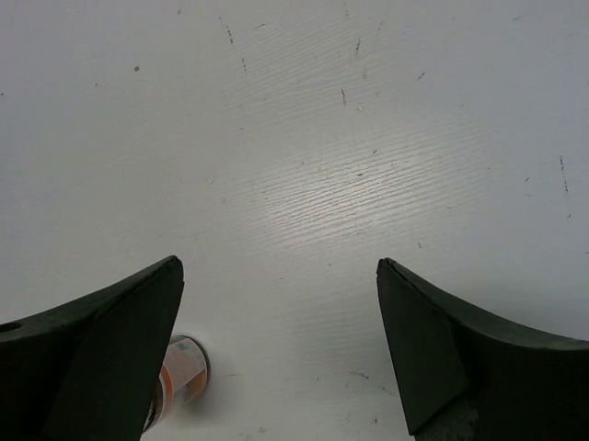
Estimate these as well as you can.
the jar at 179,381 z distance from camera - 28.9 cm
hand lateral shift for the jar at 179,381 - 8.6 cm to the left
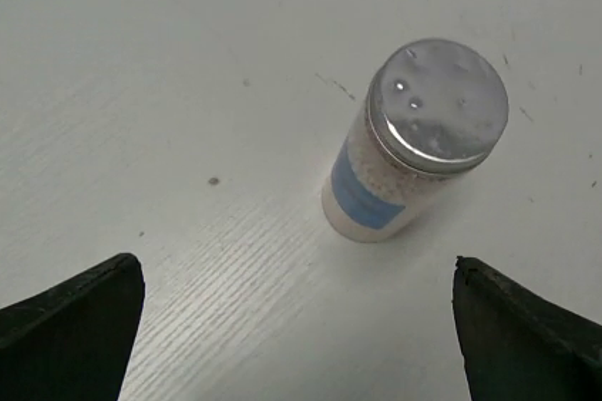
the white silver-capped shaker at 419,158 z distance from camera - 22.4 cm
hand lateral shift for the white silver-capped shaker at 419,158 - 4.6 cm to the right
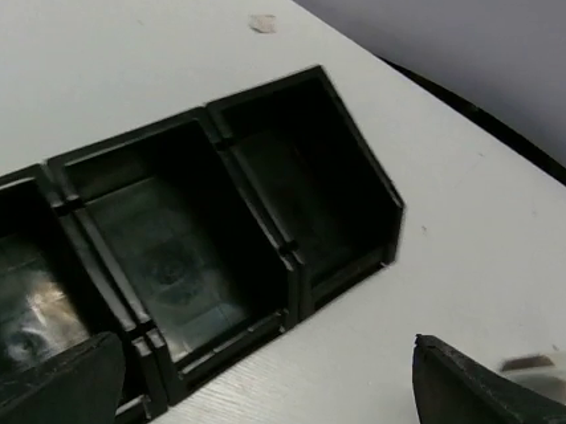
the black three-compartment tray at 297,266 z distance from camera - 38.6 cm
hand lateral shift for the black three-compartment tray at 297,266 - 1.4 cm to the right
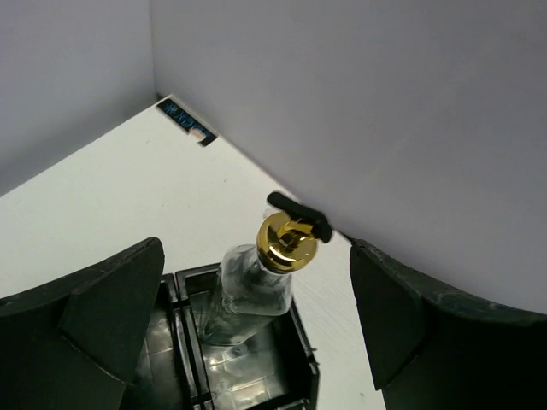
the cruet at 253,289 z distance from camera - 23.7 cm
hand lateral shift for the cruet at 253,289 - 0.4 cm to the left
